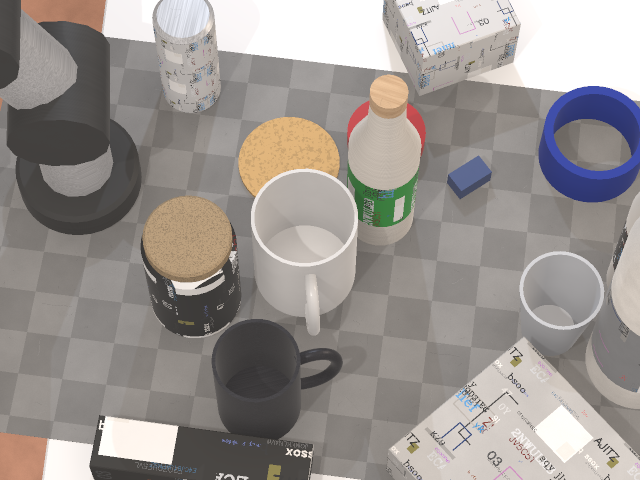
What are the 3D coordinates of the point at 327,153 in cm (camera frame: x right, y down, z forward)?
(0.7, -7.8, 171.4)

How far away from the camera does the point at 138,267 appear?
5.488ft

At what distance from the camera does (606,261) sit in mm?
1677

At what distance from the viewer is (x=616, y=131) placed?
5.671ft

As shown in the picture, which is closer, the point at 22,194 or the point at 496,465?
the point at 496,465

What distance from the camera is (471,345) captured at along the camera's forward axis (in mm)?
1645

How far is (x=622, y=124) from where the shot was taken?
1.714 meters

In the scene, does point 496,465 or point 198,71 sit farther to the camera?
point 198,71

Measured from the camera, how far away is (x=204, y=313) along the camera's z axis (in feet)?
5.221

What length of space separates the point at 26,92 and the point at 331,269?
0.949 ft

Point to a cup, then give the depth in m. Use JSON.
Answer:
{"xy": [558, 300], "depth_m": 1.646}

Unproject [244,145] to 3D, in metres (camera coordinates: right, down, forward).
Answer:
(-0.068, -0.085, 1.717)

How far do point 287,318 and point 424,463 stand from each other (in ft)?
0.642

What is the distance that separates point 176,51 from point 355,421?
1.149 feet

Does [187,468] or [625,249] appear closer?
[625,249]

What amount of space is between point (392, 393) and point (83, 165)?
32.6 centimetres

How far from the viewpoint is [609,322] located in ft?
4.987

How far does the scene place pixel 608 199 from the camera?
1.699m

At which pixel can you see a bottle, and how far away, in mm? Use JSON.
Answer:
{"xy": [384, 164], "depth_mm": 1545}
